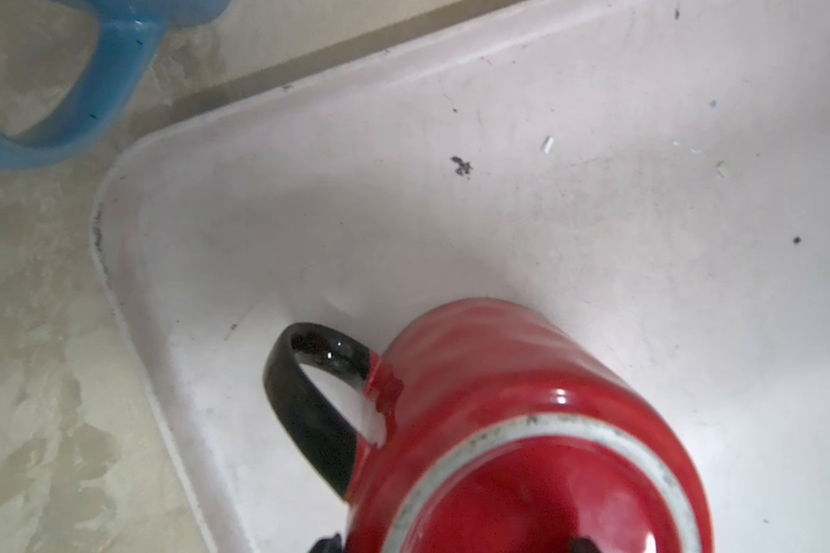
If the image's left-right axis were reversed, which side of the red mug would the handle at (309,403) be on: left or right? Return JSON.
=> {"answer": "right"}
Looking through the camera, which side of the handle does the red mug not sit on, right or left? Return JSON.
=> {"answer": "left"}
